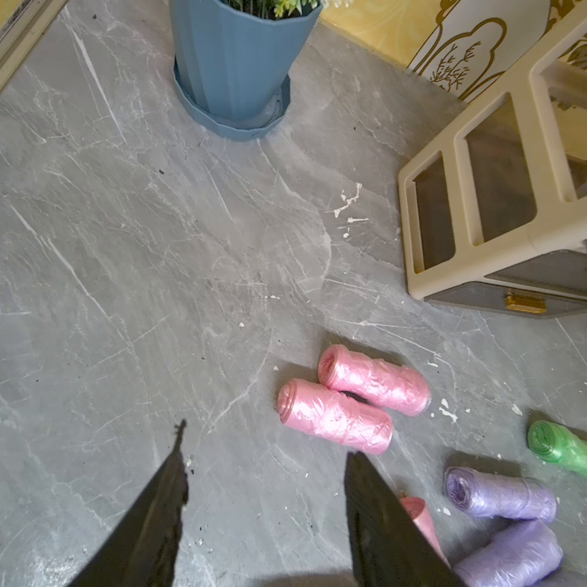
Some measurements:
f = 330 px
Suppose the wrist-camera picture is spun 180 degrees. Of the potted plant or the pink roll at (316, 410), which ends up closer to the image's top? the pink roll
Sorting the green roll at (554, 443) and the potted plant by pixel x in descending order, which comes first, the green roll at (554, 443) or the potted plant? the green roll
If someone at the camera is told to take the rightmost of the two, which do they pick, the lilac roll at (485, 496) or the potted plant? the lilac roll
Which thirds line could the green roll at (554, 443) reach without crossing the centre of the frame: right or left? right
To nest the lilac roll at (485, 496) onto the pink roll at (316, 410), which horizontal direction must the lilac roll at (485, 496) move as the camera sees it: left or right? left
